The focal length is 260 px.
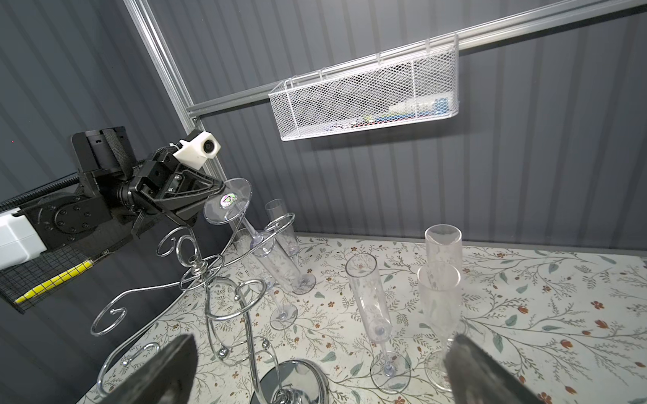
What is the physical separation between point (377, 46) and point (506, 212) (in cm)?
47.9

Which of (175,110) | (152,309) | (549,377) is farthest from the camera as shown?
(175,110)

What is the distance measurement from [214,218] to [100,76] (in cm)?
66.3

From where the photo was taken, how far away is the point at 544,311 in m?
0.483

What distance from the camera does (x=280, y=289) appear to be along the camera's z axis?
2.367 feet

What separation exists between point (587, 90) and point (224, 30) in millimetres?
817

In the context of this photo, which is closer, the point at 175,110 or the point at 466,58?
the point at 466,58

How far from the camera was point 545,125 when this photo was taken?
0.513 m

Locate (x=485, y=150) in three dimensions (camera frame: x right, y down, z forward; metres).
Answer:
(0.365, -0.109, 0.578)

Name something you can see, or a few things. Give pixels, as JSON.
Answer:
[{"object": "clear plastic wine glass", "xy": [227, 201]}]

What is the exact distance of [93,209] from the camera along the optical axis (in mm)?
349

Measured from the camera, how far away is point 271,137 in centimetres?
80.9

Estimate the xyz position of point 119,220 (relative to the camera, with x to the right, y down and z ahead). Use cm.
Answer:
(-32.1, 2.7, 40.3)

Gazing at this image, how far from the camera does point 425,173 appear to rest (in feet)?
2.173

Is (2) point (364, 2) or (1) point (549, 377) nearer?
(1) point (549, 377)

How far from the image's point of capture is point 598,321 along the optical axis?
1.463 ft

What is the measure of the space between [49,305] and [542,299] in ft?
3.510

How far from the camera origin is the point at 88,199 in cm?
34.7
